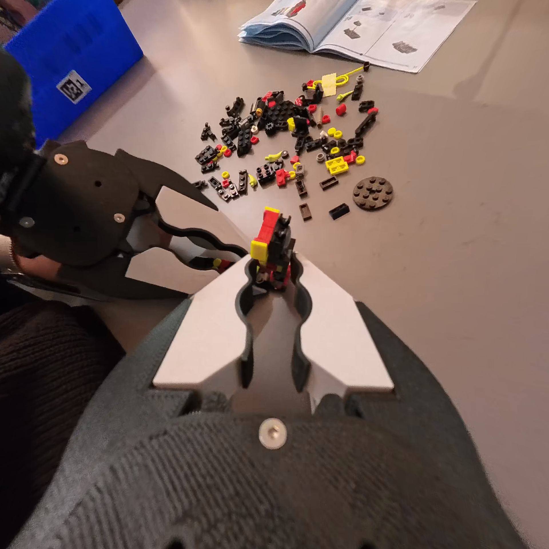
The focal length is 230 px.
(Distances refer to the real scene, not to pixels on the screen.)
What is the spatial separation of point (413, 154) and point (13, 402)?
34.4cm

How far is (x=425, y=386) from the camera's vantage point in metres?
0.063

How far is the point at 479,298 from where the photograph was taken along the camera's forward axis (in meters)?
0.153

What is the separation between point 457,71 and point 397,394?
30.2cm

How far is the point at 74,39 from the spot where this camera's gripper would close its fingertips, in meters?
0.492

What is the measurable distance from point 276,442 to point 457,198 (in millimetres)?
213

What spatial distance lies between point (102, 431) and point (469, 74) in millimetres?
347

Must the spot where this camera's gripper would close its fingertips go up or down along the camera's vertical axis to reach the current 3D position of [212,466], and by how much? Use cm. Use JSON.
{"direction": "down", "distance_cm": 5.2}

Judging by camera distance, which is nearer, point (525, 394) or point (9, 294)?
point (525, 394)

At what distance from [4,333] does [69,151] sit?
0.170m

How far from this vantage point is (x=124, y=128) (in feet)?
1.161

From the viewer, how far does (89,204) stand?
0.137m

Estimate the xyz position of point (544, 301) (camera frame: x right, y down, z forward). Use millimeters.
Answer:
(167, 17, 143)

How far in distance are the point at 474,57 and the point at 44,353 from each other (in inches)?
17.36

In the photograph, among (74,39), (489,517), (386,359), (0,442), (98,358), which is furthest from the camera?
(74,39)

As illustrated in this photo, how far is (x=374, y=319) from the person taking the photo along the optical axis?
0.279ft

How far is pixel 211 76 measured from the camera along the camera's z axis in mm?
331

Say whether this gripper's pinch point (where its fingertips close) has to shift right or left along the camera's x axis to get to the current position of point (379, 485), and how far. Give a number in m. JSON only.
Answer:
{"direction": "right", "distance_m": 0.020}

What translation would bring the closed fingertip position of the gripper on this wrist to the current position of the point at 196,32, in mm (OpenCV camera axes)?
(-131, -392, 234)

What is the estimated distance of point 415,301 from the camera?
0.164m

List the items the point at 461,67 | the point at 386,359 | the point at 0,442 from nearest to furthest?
the point at 386,359 → the point at 0,442 → the point at 461,67

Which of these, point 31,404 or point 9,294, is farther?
point 9,294

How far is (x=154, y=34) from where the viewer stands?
16.90 inches

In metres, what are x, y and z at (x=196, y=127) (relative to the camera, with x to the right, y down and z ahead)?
(-0.103, -0.193, 0.303)

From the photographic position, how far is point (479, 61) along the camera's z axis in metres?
0.212

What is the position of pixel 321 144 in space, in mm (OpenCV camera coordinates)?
(47, -130, 232)

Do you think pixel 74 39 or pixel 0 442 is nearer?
pixel 0 442
